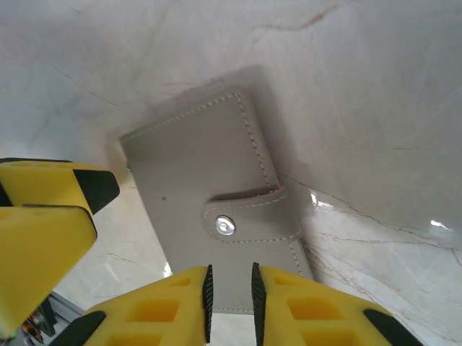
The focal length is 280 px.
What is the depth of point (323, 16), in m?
0.09
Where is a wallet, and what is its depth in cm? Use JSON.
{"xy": [217, 203], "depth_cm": 12.0}
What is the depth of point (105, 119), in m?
0.17
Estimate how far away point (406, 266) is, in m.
0.10
